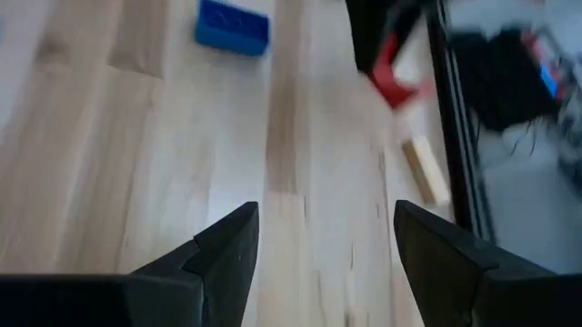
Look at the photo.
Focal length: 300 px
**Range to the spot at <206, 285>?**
2.5 in

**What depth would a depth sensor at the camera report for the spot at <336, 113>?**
12.0 in

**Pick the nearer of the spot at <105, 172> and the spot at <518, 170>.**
The spot at <105, 172>

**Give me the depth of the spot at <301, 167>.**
10.7 in

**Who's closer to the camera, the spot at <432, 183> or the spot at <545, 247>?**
The spot at <432, 183>

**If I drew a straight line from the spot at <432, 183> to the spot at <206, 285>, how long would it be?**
11.8 in

